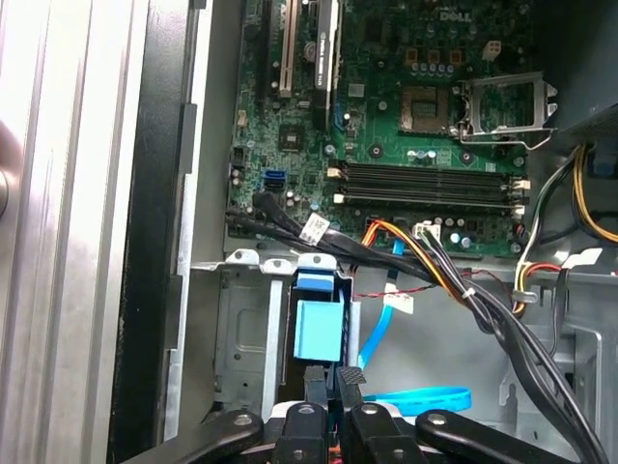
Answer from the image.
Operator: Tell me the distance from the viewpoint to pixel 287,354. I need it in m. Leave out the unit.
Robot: 0.178
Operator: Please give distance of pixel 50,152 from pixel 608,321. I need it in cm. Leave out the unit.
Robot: 44.5
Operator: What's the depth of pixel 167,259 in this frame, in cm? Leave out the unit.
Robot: 16.2
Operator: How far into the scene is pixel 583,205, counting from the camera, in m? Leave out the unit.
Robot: 0.283
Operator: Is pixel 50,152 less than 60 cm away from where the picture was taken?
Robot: yes
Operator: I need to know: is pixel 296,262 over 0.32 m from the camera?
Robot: no
